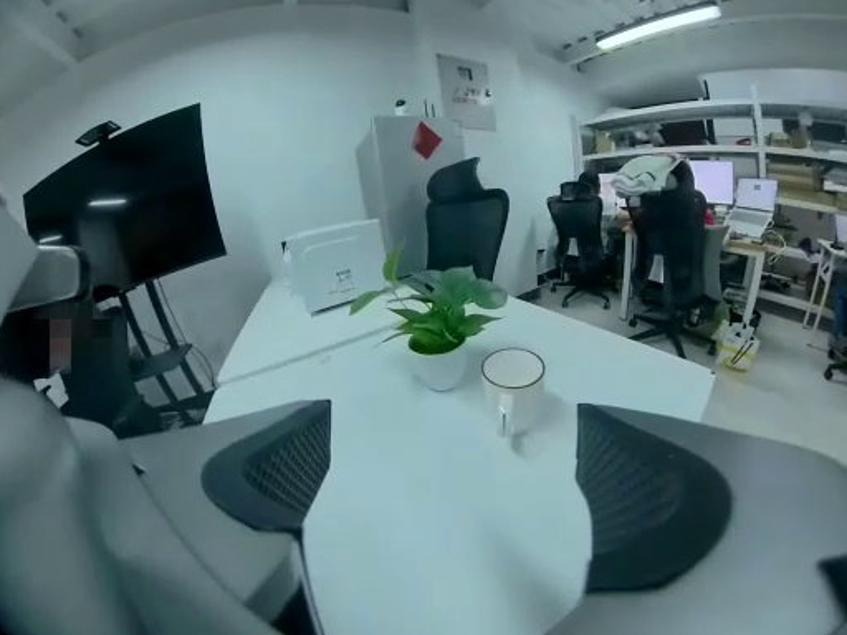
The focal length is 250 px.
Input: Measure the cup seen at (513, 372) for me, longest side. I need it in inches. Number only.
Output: 4.2
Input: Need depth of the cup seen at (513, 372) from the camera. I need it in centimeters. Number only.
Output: 31.4
